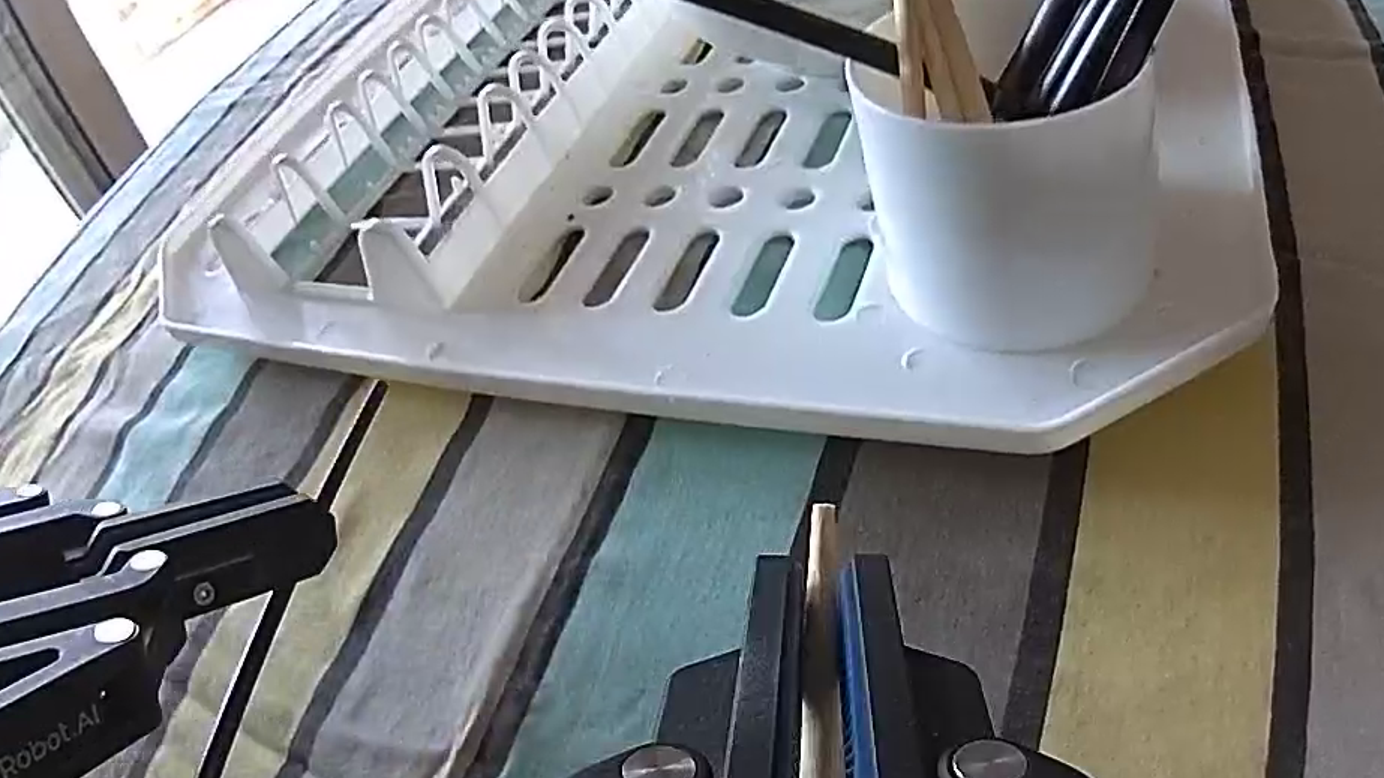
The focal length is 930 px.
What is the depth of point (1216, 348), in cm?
18.6
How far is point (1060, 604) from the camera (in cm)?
17.5
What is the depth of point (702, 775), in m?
0.08
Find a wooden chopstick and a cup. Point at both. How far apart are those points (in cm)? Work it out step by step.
Wooden chopstick: at (945, 48), depth ≈ 19.0 cm
Cup: at (1020, 237), depth ≈ 18.1 cm
Offset across the image ≈ 4.4 cm
Depth offset = 19.0 − 18.1 = 0.9 cm
Straight-line distance = √(offset across the image² + depth offset²) = √(4.4² + 0.9²) = 4.5 cm
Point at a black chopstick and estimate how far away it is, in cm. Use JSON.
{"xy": [1020, 81], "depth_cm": 19.8}
